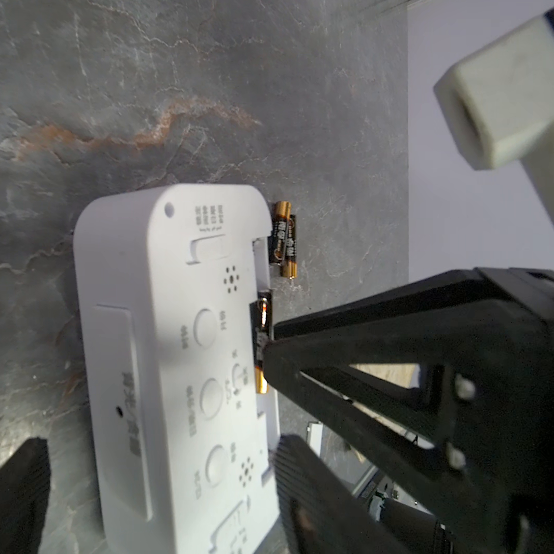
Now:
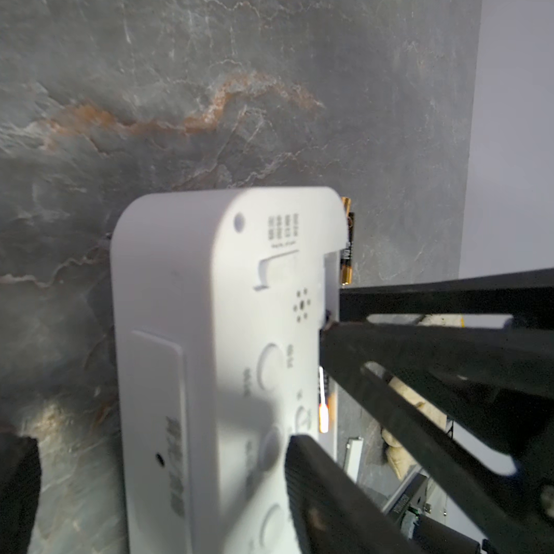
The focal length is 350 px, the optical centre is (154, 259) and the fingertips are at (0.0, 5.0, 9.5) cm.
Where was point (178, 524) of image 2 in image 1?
[136, 462]
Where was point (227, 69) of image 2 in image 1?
[171, 94]
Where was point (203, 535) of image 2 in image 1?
[156, 466]
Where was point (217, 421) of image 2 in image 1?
[159, 367]
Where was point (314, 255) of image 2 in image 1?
[240, 239]
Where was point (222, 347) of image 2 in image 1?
[160, 308]
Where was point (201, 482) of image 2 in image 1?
[151, 421]
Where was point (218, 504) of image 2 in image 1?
[165, 437]
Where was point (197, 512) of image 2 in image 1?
[150, 448]
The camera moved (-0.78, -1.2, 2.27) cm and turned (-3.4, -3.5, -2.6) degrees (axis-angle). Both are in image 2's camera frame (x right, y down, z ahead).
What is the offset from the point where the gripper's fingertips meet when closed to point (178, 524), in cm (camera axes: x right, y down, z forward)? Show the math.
Match in image 1: (136, 462)
Lens distortion: small
With the camera's turn undone = (136, 462) rotated by (3.4, 3.5, 2.6) degrees = (149, 434)
Shift in y = 434 - 524 = -90 px
Pixels from centre = 434 - 259 = 175 px
Depth = (focal length * move down - pixels from centre * move ahead) / shift = (350 * (-1.2) - 175 * 2.27) / (-90) = (-420 - 397.25) / (-90) = -817.25 / (-90) = 9.1 cm
Right of the camera ~ 0.6 cm
Down from the camera ~ 6.4 cm
From the fingertips = (right, down, depth) - fingertips = (0.6, 6.4, 9.1) - (0.0, 5.0, 9.5) = (0.6, 1.4, -0.4) cm
Between the fingers? maybe
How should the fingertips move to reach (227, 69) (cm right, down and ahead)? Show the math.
Match in image 1: (171, 94)
Lens distortion: small
With the camera's turn undone = (171, 94) rotated by (3.4, 3.5, 2.6) degrees = (202, 68)
Shift in x = 202 - 227 = -25 px
Pixels from centre = 202 - 154 = 48 px
Depth = (focal length * move right - pixels from centre * move ahead) / shift = (350 * (-0.78) - 48 * 2.27) / (-25) = (-273 - 108.96) / (-25) = -381.96 / (-25) = 15.3 cm
Right of the camera ~ 3.2 cm
Down from the camera ~ -7.8 cm
From the fingertips = (right, down, depth) - fingertips = (3.2, -7.8, 15.3) - (0.0, 5.0, 9.5) = (3.2, -12.8, 5.8) cm
Between the fingers? no
